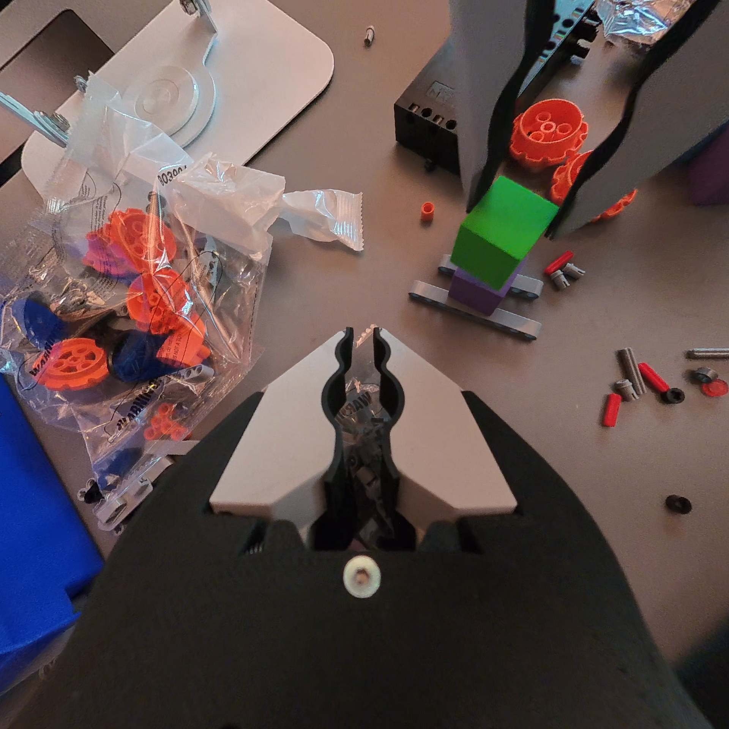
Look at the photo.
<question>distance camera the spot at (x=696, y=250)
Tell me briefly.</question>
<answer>Seen from the camera, the spot at (x=696, y=250) lies at a depth of 15.7 centimeters.</answer>
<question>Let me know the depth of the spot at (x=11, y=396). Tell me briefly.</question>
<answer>In this image, the depth of the spot at (x=11, y=396) is roughly 20.6 centimeters.</answer>
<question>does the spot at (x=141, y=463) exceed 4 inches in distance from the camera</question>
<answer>yes</answer>
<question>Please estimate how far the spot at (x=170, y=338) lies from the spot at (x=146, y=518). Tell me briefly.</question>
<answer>From the spot at (x=170, y=338) to the spot at (x=146, y=518) it is 14.6 centimeters.</answer>
